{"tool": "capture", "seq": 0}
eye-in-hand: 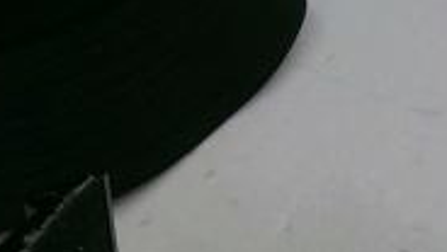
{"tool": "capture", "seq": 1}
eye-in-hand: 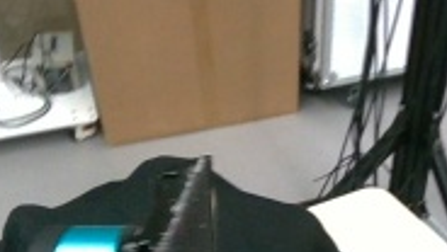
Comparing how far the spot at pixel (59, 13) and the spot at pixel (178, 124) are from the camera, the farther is the spot at pixel (59, 13).
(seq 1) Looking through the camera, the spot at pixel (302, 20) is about 2.02 m away.
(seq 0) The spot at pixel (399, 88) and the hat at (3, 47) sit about 0.16 m from each other.
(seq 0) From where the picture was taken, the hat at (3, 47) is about 0.21 m away.
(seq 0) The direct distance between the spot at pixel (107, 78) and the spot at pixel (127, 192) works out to 0.05 m.
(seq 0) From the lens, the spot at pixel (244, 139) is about 0.23 m away.
